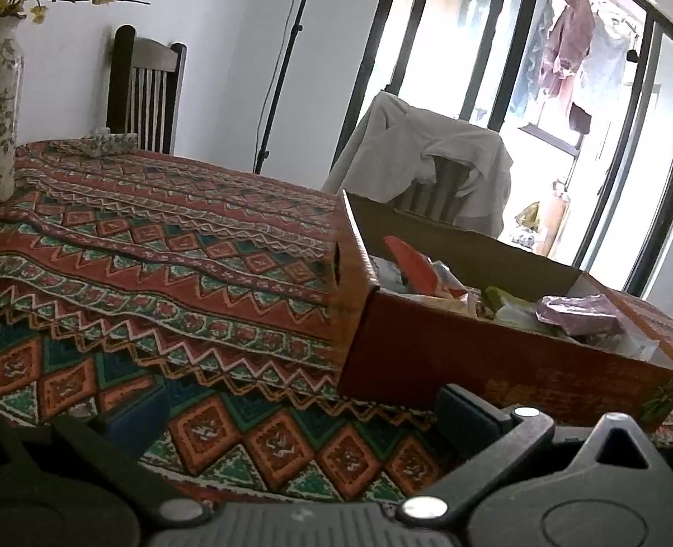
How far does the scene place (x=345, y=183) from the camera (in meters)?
1.237

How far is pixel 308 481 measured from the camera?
0.173 meters

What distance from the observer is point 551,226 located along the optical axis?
12.384 ft

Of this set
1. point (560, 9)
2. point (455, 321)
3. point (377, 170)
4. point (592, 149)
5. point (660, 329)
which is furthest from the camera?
point (592, 149)

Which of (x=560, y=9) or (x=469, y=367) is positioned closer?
(x=469, y=367)

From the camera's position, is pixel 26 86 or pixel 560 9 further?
pixel 560 9

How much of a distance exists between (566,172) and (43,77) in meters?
4.290

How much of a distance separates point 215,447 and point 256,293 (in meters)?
0.157

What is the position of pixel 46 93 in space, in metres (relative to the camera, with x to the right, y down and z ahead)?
(-0.459, -0.297, 0.509)

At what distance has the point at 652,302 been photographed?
7.744 ft

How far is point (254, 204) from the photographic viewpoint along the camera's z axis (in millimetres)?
528

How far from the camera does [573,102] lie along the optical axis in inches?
108.31

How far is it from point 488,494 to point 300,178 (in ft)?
6.403

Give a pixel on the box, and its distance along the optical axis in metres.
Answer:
[475,354], 0.225 metres

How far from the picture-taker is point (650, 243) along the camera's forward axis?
2299 mm

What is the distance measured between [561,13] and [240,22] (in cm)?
227.5

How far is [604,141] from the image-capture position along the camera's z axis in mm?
3192

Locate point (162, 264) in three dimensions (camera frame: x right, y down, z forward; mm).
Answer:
(-136, -7, 309)
